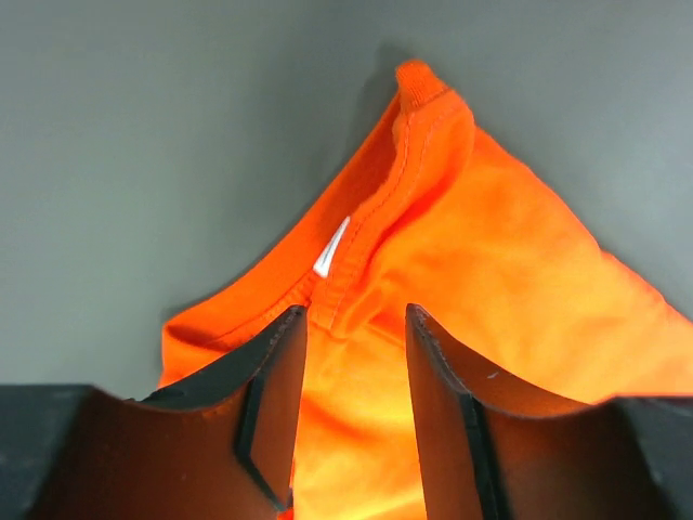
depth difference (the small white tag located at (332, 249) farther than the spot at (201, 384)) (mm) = 95
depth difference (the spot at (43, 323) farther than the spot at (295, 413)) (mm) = 69
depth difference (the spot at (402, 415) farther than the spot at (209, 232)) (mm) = 28
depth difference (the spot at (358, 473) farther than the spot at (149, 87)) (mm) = 48
